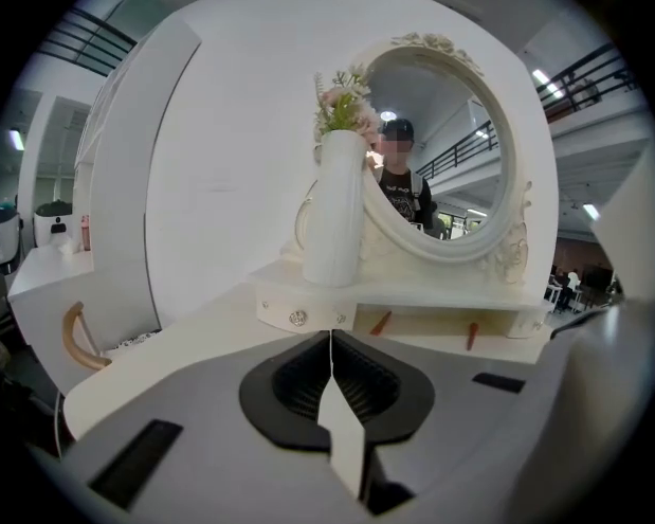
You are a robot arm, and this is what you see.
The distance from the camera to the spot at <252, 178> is 35 centimetres.
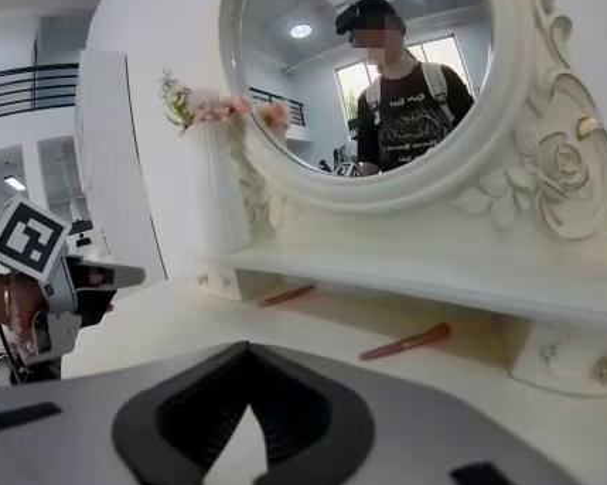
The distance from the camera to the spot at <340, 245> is 34 centimetres.
